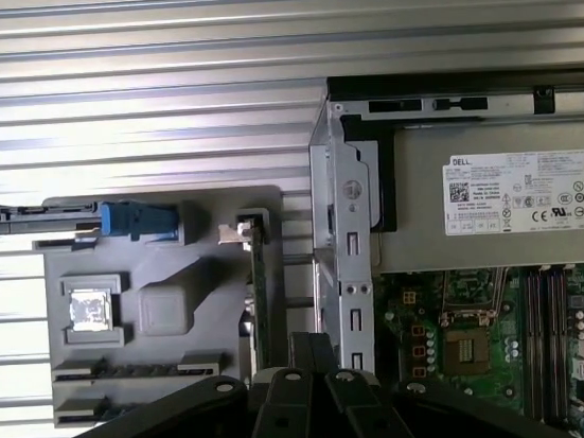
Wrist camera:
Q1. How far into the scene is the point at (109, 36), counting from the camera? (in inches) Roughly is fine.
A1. 15 inches

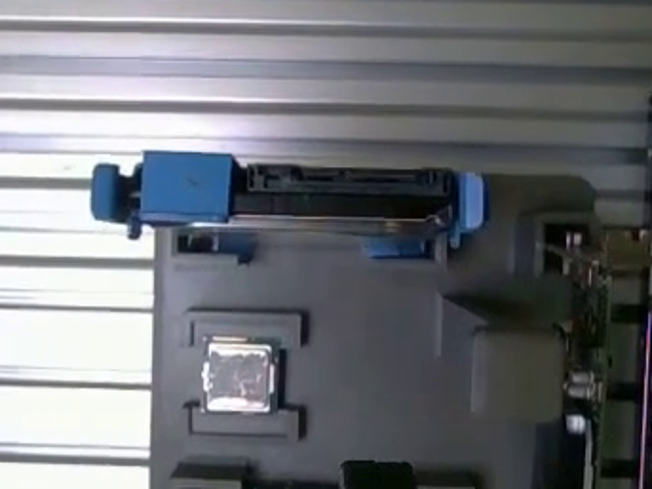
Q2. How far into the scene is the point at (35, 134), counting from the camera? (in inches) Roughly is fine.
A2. 15 inches

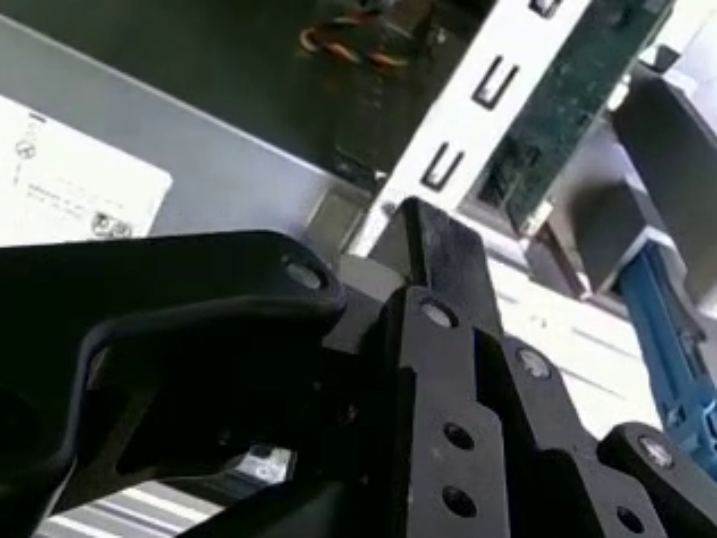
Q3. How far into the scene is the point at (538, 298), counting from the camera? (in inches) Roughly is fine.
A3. 16 inches

